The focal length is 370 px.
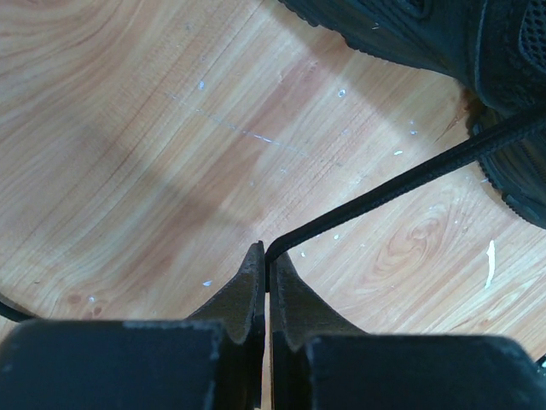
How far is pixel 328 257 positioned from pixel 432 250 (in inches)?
2.35

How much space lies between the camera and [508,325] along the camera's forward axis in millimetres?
238

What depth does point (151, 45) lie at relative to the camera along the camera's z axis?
12.9 cm

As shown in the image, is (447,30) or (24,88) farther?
(24,88)

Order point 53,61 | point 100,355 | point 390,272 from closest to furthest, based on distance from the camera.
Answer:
1. point 100,355
2. point 53,61
3. point 390,272

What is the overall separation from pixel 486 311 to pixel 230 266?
6.55 inches

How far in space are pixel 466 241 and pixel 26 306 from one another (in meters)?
0.218

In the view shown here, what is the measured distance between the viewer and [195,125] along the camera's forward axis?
14.4cm

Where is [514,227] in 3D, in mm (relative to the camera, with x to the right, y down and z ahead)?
(134, 13, 204)

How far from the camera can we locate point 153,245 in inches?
6.29

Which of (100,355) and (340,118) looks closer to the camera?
(100,355)

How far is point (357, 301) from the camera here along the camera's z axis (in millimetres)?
200

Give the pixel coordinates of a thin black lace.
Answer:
(432, 162)

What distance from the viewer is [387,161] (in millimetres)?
169

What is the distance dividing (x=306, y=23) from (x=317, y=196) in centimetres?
7.1

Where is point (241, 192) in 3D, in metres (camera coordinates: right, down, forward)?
(-0.013, -0.005, 0.159)

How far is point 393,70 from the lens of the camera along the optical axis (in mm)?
153

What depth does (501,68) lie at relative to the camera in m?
0.096
